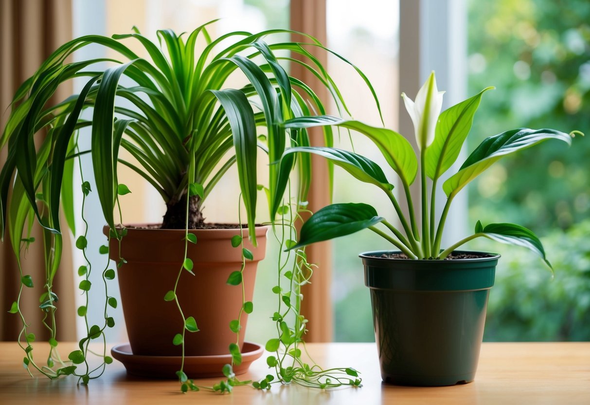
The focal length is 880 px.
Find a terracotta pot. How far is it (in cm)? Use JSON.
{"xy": [191, 289], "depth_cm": 106.3}
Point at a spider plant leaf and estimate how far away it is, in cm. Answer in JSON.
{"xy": [105, 140], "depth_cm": 93.7}
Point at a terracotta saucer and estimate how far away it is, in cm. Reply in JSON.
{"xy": [190, 363], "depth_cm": 105.9}
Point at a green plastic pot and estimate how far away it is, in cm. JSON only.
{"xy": [429, 316], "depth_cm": 100.9}
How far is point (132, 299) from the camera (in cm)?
108.6
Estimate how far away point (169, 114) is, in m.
1.11
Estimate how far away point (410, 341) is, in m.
1.02
